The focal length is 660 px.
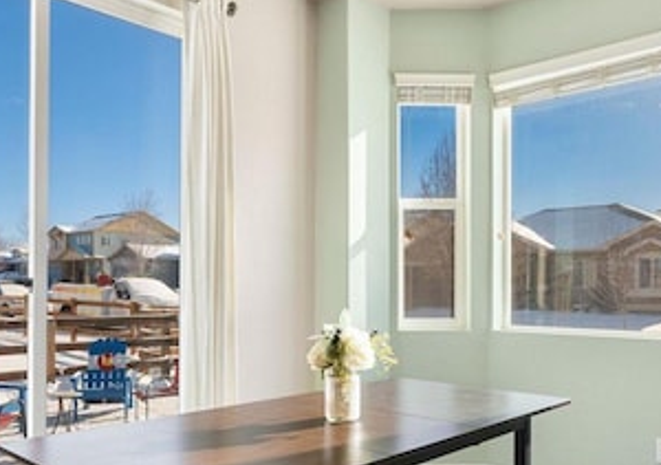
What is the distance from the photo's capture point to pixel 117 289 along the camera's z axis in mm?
2919

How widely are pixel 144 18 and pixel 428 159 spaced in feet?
5.88

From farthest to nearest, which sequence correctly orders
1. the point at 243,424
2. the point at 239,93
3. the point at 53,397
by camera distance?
1. the point at 239,93
2. the point at 53,397
3. the point at 243,424

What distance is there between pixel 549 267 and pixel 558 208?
13.0 inches

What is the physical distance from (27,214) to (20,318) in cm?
42

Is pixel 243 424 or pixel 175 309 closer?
pixel 243 424

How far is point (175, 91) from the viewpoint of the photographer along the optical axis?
322 cm

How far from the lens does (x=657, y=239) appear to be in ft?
11.3

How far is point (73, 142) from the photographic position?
2.82 meters

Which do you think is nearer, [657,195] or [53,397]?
[53,397]

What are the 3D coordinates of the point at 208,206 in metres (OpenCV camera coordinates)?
(-0.58, -0.11, 3.08)

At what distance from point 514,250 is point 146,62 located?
2.25 metres

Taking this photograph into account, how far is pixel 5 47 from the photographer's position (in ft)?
8.70

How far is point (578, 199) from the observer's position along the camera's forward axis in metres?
3.71

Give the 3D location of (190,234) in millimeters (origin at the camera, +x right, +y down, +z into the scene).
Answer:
(-652, 19, 3026)

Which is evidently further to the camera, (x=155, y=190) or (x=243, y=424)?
(x=155, y=190)

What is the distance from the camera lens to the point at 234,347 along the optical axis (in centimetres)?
311

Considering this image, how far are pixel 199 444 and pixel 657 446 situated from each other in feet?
8.37

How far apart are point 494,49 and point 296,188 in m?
1.41

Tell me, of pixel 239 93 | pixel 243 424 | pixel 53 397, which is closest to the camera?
pixel 243 424

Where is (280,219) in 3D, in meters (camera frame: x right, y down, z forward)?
(-0.28, -0.06, 3.61)

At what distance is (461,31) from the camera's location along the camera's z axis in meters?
4.04

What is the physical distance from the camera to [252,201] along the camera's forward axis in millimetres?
3451
